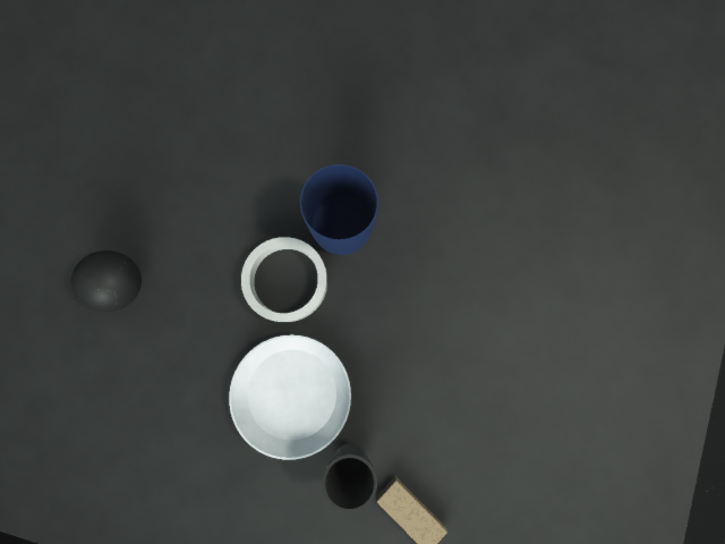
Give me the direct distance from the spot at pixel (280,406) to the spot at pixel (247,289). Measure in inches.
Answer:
5.3 inches
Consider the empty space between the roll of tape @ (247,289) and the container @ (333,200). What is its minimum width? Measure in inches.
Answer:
0.3 inches
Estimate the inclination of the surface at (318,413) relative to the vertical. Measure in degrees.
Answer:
90 deg
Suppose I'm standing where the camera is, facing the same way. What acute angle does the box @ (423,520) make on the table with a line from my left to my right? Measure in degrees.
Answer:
44 deg
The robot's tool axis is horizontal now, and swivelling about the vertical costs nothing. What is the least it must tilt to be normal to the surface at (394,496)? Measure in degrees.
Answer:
90 deg
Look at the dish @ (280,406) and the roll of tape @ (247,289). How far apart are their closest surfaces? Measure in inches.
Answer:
0.6 inches
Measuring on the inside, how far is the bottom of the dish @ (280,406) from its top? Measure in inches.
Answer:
0.6 inches
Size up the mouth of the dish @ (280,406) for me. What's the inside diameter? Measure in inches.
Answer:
5.0 inches
